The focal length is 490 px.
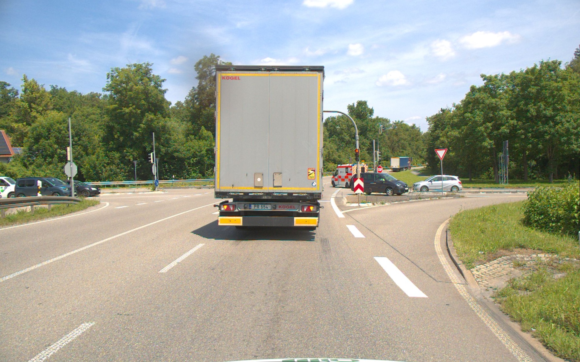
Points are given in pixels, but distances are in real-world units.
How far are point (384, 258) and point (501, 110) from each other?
51465 millimetres

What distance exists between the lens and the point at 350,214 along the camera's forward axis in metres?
19.8

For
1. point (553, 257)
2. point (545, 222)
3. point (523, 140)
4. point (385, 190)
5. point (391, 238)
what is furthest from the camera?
point (523, 140)

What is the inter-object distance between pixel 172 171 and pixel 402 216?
162 ft

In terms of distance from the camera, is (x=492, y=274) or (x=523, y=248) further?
(x=523, y=248)

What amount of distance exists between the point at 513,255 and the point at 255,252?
192 inches

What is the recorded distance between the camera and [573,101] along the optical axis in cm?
5334

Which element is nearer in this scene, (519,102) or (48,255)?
(48,255)

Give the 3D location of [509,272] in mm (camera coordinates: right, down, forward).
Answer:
(3438, 1447, 7799)

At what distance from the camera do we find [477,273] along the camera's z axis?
7.64 metres

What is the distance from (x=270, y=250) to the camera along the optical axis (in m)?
10.1

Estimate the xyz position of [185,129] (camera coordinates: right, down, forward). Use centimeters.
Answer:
(-1636, -687, 7281)

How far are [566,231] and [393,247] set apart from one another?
417 cm

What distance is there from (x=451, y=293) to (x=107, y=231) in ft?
32.6

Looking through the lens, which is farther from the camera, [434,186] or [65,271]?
[434,186]

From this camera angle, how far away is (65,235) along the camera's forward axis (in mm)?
12497

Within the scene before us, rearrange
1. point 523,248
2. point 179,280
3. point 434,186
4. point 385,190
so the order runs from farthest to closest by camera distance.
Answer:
point 434,186 → point 385,190 → point 523,248 → point 179,280

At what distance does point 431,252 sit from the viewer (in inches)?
396

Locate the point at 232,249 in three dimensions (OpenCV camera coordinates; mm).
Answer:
(-1293, 1430, 10179)

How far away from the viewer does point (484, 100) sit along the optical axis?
180ft

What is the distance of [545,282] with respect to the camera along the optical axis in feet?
22.6

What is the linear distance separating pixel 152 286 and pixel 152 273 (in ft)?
2.77

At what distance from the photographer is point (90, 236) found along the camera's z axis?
484 inches
